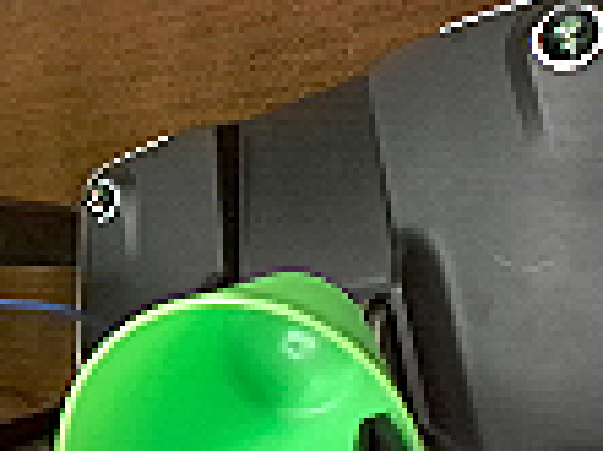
| greater camera distance (the smaller green bowl near (230, 388), pixel (160, 241)) | Pixel (160, 241). |
| pixel (19, 100)/pixel (382, 138) closer to camera | Pixel (382, 138). |
| pixel (209, 366) depth value | 17.5 cm. |
| dist the smaller green bowl near (230, 388) to pixel (19, 100) | 97.7 cm. |
| sensor-to-pixel (2, 35) distance | 100.1 cm. |
| pixel (133, 312) ↔ pixel (382, 138) distance | 35.4 cm. |
| pixel (89, 62) rearward offset from pixel (133, 312) | 33.7 cm. |
| range pixel (2, 35) to pixel (209, 366) | 108.9 cm. |
